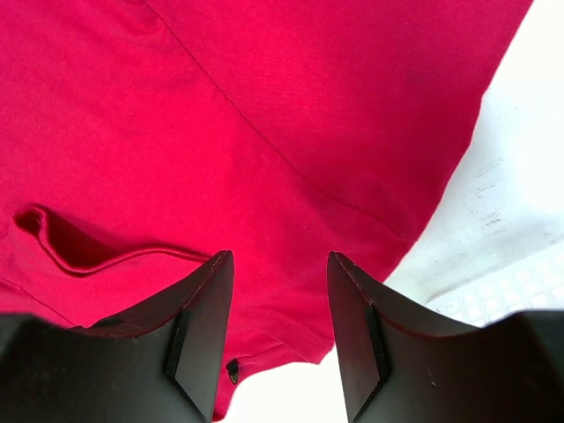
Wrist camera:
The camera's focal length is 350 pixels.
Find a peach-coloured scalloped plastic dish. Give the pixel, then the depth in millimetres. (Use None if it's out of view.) None
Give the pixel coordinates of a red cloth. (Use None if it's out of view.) <79, 251>
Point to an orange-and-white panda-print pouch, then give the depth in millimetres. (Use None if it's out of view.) None
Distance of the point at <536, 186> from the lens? 191mm
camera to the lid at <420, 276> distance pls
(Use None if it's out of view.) None
